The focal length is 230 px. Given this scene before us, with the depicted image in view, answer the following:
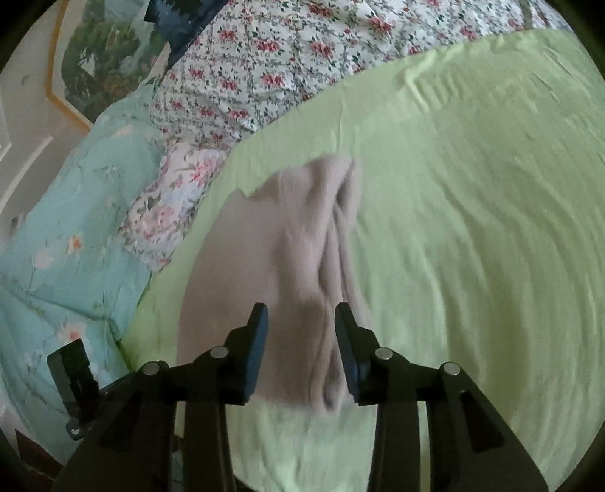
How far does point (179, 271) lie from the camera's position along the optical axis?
52.0cm

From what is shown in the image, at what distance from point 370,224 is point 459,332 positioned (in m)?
0.140

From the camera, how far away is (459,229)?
0.547 ft

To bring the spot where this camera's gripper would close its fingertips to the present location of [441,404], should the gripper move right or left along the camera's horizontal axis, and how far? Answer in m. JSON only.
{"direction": "right", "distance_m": 0.045}

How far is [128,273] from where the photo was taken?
0.562 meters

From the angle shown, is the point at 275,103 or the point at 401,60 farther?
the point at 275,103

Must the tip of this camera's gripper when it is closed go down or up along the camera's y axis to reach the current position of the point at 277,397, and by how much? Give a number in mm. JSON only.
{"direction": "down", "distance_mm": 78}

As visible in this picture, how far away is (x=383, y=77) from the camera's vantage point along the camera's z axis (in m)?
0.337

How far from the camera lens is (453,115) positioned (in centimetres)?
22.2

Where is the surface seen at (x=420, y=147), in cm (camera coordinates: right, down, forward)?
(14.9, -12.7, 24.2)

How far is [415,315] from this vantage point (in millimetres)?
161

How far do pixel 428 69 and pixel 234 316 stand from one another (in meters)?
0.486

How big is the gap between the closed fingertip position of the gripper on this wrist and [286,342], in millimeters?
54

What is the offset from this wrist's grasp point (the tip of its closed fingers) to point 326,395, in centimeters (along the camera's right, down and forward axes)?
(1.7, 6.2, 0.7)

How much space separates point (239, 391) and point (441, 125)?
338 millimetres

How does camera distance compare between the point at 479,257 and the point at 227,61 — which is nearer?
the point at 479,257

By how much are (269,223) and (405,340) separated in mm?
170

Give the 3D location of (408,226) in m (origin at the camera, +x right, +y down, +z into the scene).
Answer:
(0.103, -0.022, 0.205)

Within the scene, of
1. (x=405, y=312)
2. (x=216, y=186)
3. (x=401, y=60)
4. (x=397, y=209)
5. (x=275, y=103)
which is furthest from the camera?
(x=216, y=186)

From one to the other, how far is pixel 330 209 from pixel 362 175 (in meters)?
0.101

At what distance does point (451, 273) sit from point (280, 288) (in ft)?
0.461

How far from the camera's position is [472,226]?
157 mm

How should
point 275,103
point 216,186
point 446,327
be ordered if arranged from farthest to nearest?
1. point 216,186
2. point 275,103
3. point 446,327

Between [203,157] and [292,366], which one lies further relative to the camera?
[203,157]

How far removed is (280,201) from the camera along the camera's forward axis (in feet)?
0.822

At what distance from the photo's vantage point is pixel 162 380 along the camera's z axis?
0.063 m

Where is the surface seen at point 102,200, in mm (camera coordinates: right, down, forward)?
(-577, -146, 488)
